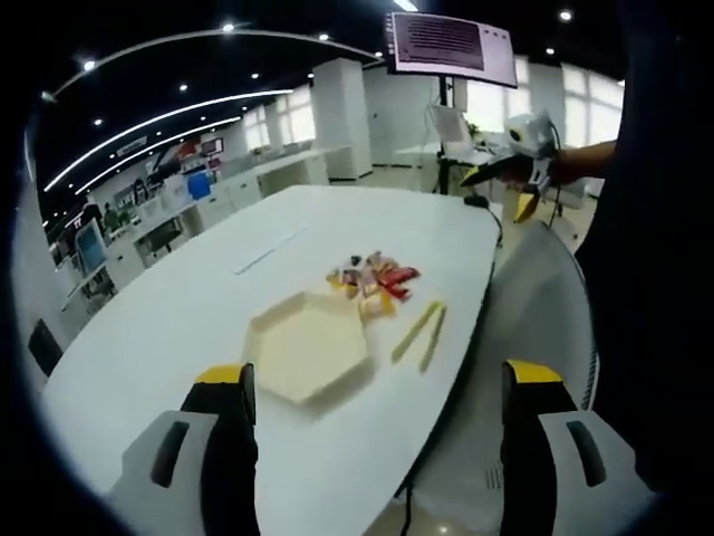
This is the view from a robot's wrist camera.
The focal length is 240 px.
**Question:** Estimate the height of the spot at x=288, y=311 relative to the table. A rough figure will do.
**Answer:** ~17 millimetres

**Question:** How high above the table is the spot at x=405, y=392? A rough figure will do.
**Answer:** ~0 millimetres

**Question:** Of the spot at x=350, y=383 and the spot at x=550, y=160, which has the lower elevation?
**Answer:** The spot at x=350, y=383

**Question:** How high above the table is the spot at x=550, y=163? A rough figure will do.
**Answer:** ~250 millimetres

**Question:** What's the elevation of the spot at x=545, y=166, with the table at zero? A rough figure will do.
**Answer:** ~243 millimetres

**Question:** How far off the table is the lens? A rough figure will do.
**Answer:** ~303 millimetres

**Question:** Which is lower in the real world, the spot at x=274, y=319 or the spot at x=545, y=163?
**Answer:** The spot at x=274, y=319

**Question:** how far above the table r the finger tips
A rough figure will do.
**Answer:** ~193 millimetres

